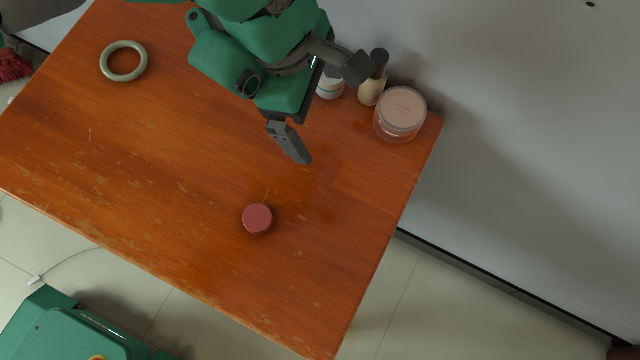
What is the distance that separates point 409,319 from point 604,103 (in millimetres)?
941

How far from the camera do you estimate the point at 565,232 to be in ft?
2.93

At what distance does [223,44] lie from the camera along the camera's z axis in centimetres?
42.0

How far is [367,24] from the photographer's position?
637 millimetres

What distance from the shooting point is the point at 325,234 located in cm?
65.6

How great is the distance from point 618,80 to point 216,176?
508 mm

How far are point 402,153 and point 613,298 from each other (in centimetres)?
71.2

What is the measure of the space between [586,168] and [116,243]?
66.6 cm

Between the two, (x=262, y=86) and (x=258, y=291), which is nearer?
(x=262, y=86)

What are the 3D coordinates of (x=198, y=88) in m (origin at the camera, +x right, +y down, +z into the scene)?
(-0.184, -0.138, 0.721)

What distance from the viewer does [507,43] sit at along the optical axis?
54.7cm

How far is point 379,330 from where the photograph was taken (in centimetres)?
134.6

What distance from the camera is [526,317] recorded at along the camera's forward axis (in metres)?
1.37

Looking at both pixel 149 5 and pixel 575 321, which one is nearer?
pixel 149 5

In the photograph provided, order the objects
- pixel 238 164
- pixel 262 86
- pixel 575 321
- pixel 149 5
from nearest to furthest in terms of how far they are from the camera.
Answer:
pixel 262 86
pixel 238 164
pixel 149 5
pixel 575 321

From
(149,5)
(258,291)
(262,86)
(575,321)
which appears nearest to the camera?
(262,86)

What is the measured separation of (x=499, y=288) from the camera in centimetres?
137.8

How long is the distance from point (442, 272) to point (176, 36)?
1.01 m

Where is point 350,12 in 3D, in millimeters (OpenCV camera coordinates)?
(40, -222, 632)

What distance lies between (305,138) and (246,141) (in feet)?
0.28

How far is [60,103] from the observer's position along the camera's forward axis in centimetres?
70.6

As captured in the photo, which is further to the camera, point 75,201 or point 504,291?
point 504,291

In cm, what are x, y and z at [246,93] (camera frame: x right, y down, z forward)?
(-6.8, -8.0, 44.4)
